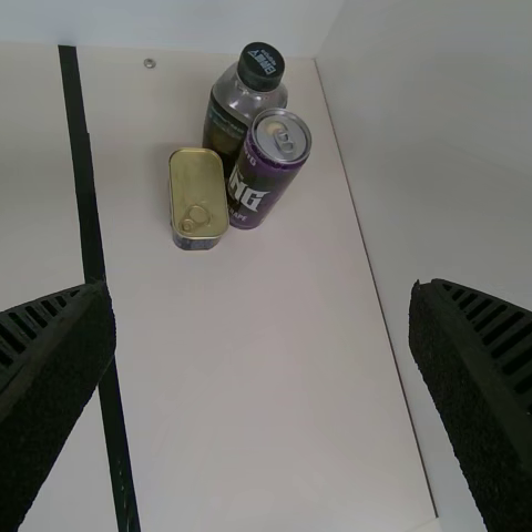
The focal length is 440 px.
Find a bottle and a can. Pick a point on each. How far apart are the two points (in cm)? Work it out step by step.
Bottle: at (249, 88), depth: about 38.3 cm
Can: at (274, 154), depth: about 36.7 cm
Difference across the image: about 6.7 cm
Depth difference = 38.3 - 36.7 = 1.6 cm
Straight-line distance = sqrt(difference across the image^2 + depth difference^2) = sqrt(6.7^2 + 1.6^2) = 6.9 cm
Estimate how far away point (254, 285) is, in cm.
48.5
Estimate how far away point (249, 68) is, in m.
0.367
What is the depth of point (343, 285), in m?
0.522
